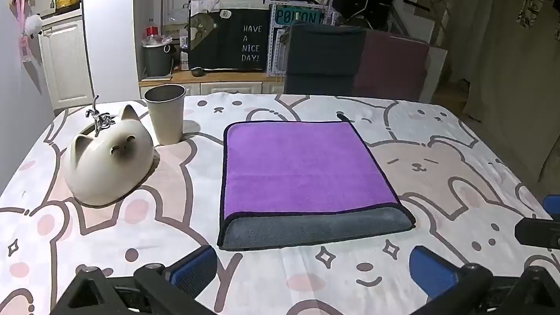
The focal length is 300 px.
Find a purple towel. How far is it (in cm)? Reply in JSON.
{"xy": [290, 179], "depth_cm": 51.0}
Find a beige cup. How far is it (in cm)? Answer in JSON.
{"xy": [168, 124], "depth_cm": 51.0}
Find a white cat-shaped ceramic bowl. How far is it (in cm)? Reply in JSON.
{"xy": [108, 165], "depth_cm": 37.1}
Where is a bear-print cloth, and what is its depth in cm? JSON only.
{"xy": [465, 200], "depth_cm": 54.2}
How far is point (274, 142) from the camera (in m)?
0.586
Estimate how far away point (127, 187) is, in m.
0.418
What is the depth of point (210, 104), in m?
0.688
